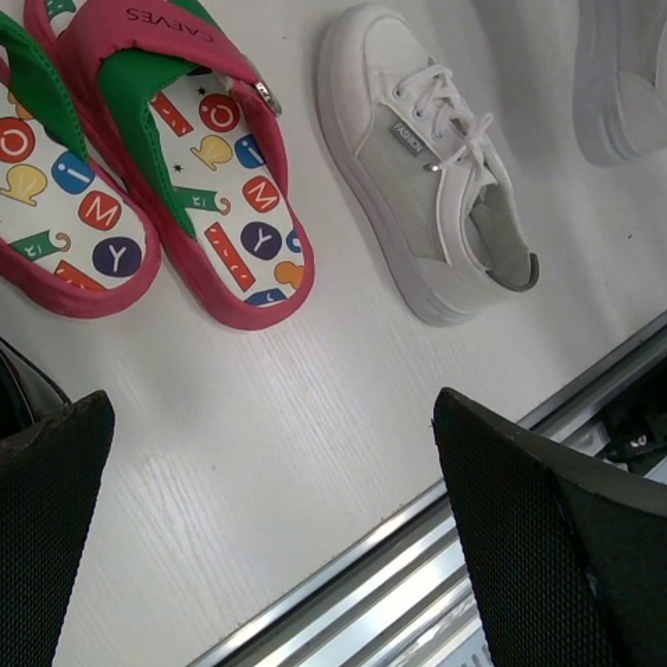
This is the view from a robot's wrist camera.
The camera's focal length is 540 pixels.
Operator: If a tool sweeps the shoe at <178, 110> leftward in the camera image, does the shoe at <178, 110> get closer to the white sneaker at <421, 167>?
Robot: no
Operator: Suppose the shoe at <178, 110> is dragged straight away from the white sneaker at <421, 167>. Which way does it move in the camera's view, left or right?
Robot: left
